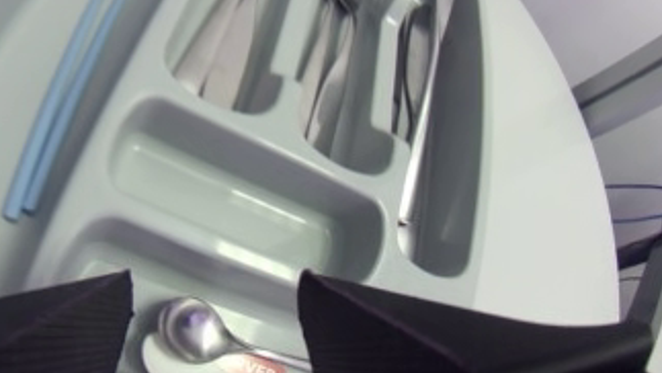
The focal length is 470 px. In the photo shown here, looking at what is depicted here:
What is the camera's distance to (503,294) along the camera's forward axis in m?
0.33

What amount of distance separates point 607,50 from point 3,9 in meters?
0.87

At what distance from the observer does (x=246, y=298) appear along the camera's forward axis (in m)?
0.20

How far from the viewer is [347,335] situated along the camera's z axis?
3.72 inches

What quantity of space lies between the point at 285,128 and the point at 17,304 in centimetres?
14.6

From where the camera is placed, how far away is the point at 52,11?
19.7 cm

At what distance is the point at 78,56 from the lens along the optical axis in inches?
7.79

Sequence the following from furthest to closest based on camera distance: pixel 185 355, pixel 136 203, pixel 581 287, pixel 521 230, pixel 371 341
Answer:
pixel 581 287 → pixel 521 230 → pixel 185 355 → pixel 136 203 → pixel 371 341

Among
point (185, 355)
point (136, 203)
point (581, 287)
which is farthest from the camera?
point (581, 287)

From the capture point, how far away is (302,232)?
22.8cm

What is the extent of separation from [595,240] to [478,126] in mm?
275

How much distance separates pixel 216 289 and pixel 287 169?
63mm

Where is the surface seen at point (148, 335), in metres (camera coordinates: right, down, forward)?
(-0.073, 0.063, 0.176)

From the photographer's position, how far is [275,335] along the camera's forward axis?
0.704 feet

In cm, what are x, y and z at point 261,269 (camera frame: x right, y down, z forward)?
(-2.7, 3.3, 18.0)

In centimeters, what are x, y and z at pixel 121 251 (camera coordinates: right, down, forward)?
(-8.5, 2.8, 17.7)

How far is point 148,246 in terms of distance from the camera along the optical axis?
0.570ft

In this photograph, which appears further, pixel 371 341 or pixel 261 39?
pixel 261 39

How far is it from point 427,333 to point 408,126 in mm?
224

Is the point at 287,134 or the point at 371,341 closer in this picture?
the point at 371,341

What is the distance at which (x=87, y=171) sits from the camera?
15.0cm

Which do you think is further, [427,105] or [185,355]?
[427,105]

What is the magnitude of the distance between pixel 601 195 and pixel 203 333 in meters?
0.48
